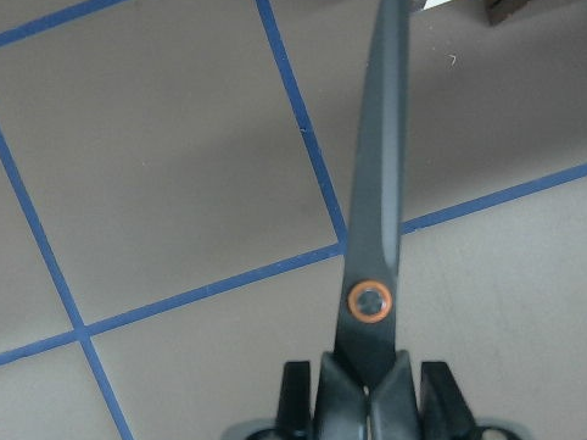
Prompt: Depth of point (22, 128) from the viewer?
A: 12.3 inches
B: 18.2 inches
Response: B

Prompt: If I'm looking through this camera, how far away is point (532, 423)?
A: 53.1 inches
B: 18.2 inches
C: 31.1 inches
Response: B

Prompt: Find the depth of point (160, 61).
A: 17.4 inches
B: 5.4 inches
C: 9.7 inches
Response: A

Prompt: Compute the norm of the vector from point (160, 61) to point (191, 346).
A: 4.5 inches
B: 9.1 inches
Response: B

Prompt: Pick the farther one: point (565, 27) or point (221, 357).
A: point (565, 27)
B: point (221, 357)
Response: B

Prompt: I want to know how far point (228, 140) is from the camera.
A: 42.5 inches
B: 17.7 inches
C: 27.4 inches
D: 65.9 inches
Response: B

